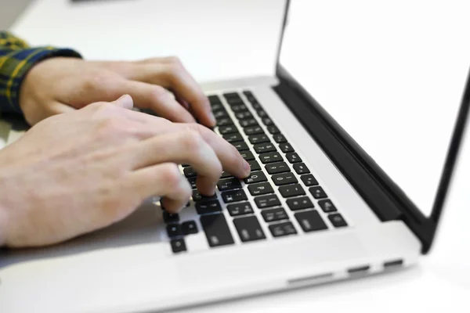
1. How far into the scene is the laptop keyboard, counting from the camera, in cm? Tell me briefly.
It's 54.8 centimeters away.
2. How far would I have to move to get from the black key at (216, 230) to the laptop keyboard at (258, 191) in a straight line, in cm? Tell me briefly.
Roughly 5.8 centimeters.
